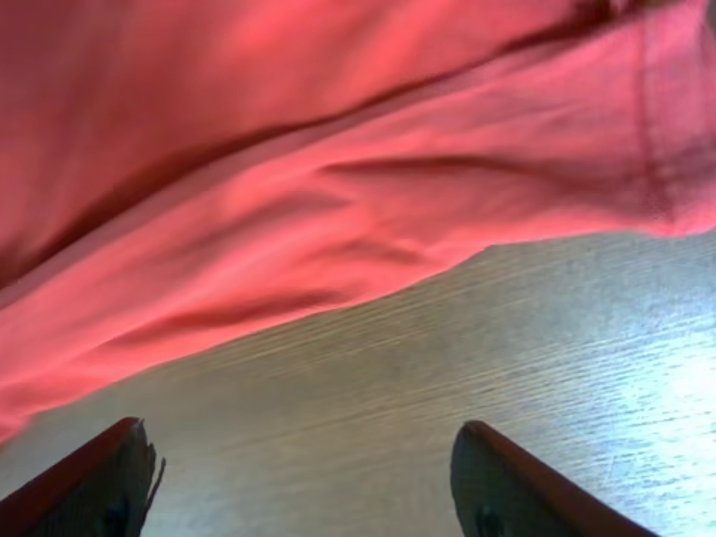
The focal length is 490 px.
what move, relative to the hand itself, reaches the red fabric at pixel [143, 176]
(A) left: 3 inches / up: 1 inch / forward: 6 inches (B) right: 3 inches / up: 1 inch / forward: 6 inches
-> A
